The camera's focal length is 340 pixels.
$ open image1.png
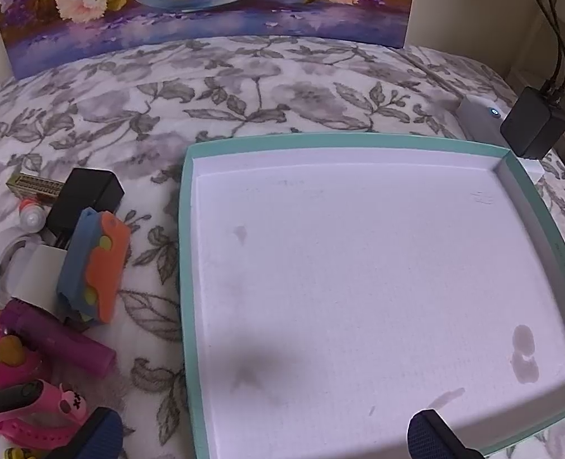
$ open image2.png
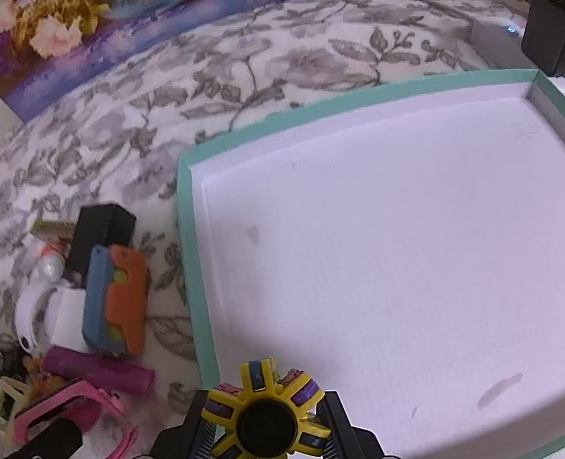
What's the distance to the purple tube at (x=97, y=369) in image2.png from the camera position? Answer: roughly 7.2 inches
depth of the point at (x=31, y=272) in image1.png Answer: roughly 7.2 inches
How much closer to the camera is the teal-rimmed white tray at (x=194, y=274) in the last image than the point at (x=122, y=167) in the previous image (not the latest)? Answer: 3.2 inches
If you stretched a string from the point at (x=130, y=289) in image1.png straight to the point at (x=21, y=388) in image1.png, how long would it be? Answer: roughly 3.9 inches
